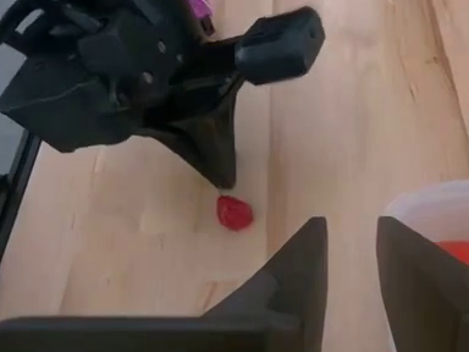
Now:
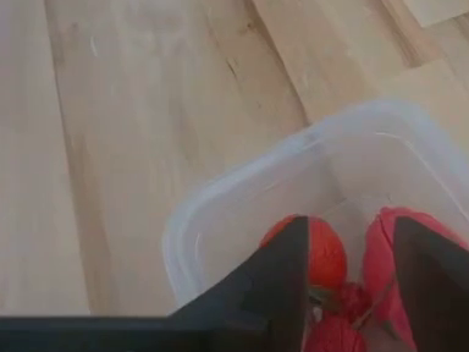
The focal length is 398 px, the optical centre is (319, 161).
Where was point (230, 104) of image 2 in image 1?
[405, 122]
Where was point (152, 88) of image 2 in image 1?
[343, 94]
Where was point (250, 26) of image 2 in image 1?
[436, 59]
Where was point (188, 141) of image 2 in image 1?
[365, 144]
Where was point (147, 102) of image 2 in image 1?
[337, 104]
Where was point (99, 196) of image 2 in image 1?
[288, 169]
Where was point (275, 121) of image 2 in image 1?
[441, 146]
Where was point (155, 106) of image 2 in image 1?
[343, 110]
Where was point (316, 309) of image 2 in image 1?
hidden
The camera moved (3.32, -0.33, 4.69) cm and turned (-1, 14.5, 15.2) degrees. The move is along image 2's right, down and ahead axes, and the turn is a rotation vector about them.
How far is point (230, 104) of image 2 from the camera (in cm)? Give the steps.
Match in image 1: (405, 122)
Lens distortion: small
Without the rotation = (405, 122) rotated by (1, -14.5, -15.2) degrees = (290, 108)
Shift in x = 290 - 230 = 60 px
Pixels from centre = 290 - 319 = -29 px
Depth = (focal length * move right - pixels from centre * move ahead) / shift = (398 * 3.32 - (-29) * 4.69) / 60 = (1321.36 - (-136.01)) / 60 = 1457.37 / 60 = 24.3 cm
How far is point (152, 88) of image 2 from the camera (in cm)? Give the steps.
Match in image 1: (343, 94)
Lens distortion: small
Without the rotation = (343, 94) rotated by (1, -14.5, -15.2) degrees = (222, 95)
Shift in x = 222 - 152 = 70 px
Pixels from centre = 222 - 319 = -97 px
Depth = (focal length * move right - pixels from centre * move ahead) / shift = (398 * 3.32 - (-97) * 4.69) / 70 = (1321.36 - (-454.93)) / 70 = 1776.29 / 70 = 25.4 cm
